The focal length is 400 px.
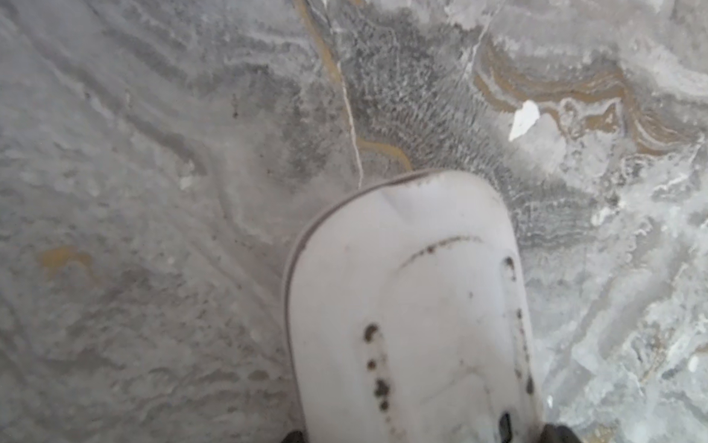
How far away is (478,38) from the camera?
0.104m

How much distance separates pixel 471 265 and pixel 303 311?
3.4 cm

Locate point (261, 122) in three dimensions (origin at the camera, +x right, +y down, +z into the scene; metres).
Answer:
(-0.020, -0.021, 0.098)

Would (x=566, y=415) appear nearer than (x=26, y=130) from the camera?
No

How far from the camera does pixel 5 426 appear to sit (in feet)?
0.313

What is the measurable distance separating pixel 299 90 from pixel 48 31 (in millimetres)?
48

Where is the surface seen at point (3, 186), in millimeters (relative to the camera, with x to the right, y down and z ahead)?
(-66, -7, 93)

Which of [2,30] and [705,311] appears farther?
[705,311]

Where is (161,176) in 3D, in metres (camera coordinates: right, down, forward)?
(-0.040, -0.009, 0.096)

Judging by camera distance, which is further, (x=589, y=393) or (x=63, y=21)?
(x=589, y=393)

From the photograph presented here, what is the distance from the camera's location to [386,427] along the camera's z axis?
76 mm

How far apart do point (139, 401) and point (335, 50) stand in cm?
8.5

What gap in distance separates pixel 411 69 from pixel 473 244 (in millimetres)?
47

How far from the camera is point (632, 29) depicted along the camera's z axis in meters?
0.110

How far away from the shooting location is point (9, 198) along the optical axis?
93mm

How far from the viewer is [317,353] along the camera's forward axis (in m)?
0.078

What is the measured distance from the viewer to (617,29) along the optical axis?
11.0 centimetres

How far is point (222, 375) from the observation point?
0.329 feet

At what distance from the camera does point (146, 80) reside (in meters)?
0.095

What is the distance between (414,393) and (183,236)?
5.9 cm

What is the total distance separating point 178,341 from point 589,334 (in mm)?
111
